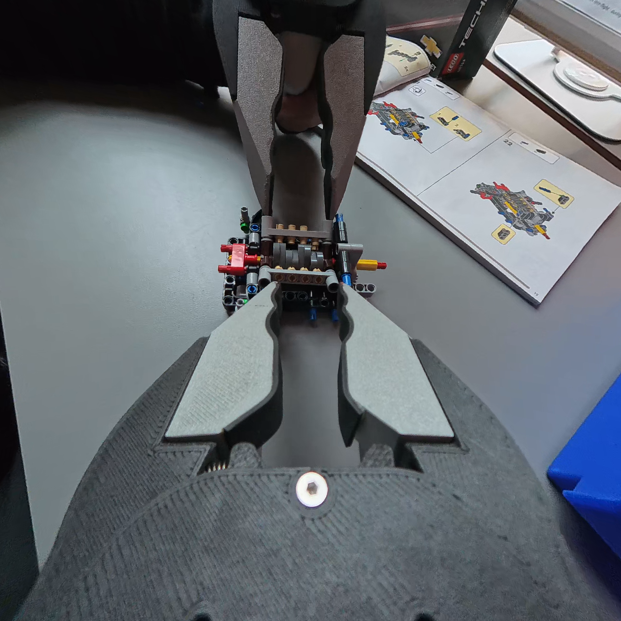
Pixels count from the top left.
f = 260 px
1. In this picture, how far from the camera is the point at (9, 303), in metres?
0.166 m.
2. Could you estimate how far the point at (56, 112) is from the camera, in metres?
0.239 m.
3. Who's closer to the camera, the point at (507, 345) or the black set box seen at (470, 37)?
The point at (507, 345).
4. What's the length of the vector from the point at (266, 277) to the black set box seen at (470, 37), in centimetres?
38.9 cm.
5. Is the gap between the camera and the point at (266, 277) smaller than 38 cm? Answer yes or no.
Yes.
